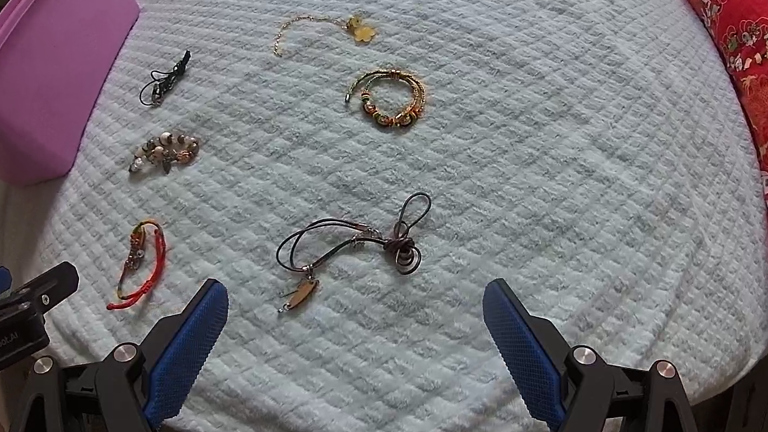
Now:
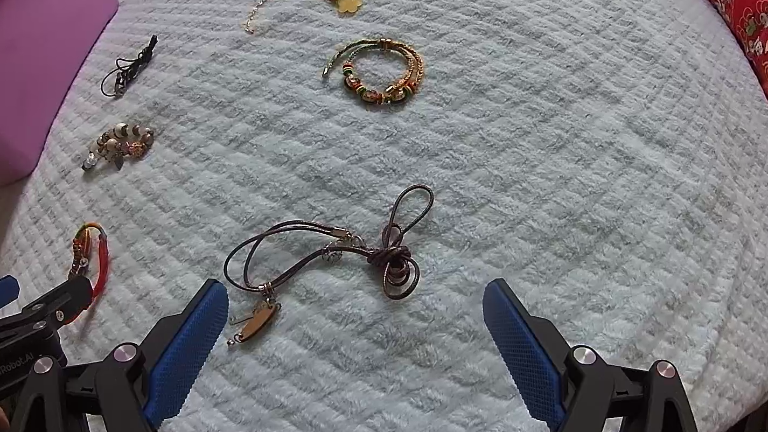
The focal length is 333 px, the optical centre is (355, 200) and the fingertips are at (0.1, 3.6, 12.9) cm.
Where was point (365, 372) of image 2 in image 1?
[382, 329]
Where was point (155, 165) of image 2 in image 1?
[204, 171]
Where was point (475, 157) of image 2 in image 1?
[463, 171]
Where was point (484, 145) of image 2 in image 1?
[470, 161]
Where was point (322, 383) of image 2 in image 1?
[351, 338]
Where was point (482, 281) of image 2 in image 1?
[467, 265]
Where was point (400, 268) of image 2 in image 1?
[407, 253]
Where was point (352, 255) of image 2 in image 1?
[371, 243]
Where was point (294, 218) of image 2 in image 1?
[327, 217]
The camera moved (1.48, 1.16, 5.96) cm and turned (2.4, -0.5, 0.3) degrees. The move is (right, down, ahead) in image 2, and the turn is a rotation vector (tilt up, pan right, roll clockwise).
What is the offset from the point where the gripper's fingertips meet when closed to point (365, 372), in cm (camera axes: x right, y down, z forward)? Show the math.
In image 1: (382, 329)
Lens distortion: too large to triangulate
Estimated depth ≈ 13.7 cm
Right of the camera ≈ 0.5 cm
Down from the camera ≈ 7.8 cm
From the fingertips = (right, down, depth) - fingertips = (0.5, 7.8, 13.7) - (0.1, 3.6, 12.9) = (0.4, 4.2, 0.8) cm
If I closed now, would that point be between the fingertips? no
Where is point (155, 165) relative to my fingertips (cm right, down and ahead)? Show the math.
In image 1: (204, 171)
Lens distortion: too large to triangulate
Estimated depth ≈ 20.1 cm
Right of the camera ≈ -13.9 cm
Down from the camera ≈ -2.5 cm
From the fingertips = (right, down, depth) - fingertips = (-13.9, -2.5, 20.1) - (0.1, 3.6, 12.9) = (-14.0, -6.1, 7.2) cm
If I closed now, would that point be between the fingertips? no
